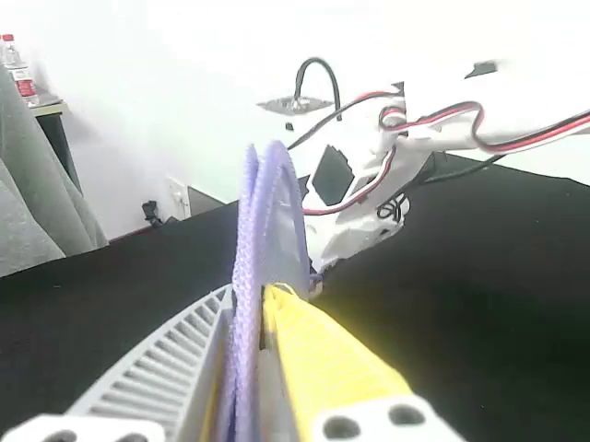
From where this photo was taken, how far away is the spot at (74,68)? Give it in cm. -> 177.3 cm.
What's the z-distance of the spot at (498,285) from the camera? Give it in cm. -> 47.8 cm.
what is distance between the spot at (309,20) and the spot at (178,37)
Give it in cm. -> 58.8 cm.
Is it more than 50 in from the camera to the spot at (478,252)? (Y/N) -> N.
